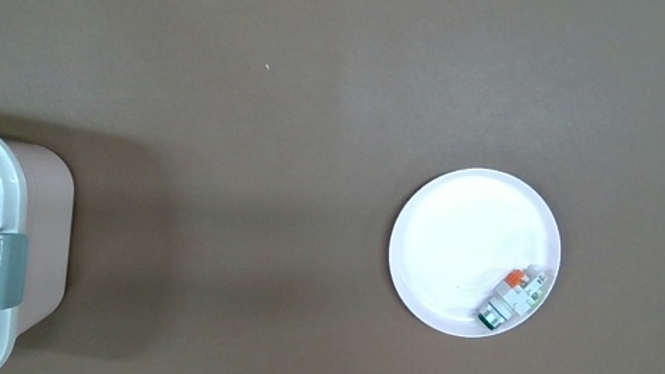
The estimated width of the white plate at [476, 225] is 18.5 centimetres.
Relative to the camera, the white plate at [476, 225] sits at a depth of 59.0 centimetres.
